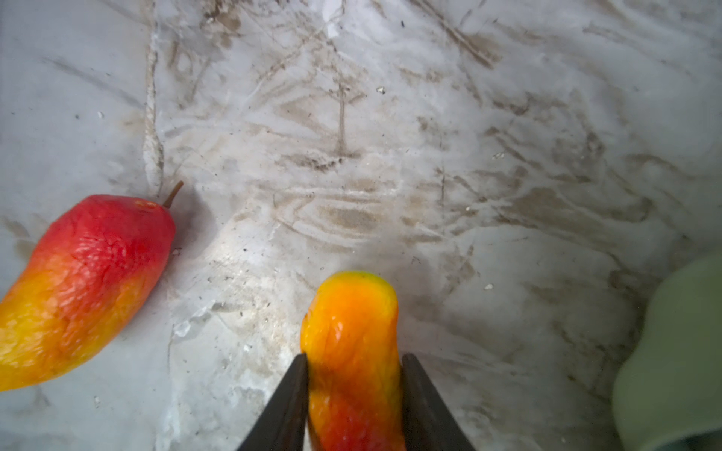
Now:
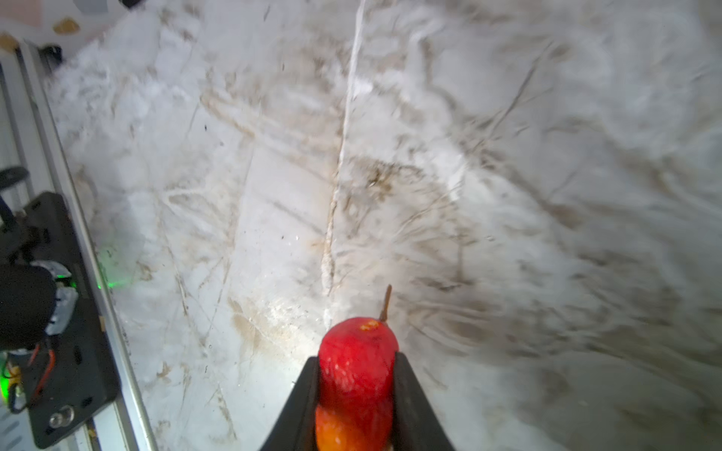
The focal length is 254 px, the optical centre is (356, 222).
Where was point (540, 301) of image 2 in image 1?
[444, 169]
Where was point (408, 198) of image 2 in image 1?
[266, 39]
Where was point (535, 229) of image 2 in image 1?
[441, 70]
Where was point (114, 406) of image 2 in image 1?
out of view
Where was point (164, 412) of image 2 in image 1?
out of view
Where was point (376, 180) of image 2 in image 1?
[215, 14]
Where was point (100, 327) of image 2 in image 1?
out of view
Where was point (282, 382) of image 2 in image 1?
hidden
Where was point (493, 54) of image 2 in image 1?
out of view
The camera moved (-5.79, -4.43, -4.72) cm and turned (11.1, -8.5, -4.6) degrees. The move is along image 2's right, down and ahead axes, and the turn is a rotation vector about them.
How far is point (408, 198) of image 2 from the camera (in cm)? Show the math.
Match in image 1: (266, 39)
Lens distortion: small, but non-square pixels can throw off triangulation
Depth by eye ≈ 19.1 cm
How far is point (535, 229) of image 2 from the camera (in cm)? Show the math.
Match in image 1: (441, 70)
Lens distortion: small, but non-square pixels can throw off triangulation
Depth by eye ≈ 17.2 cm
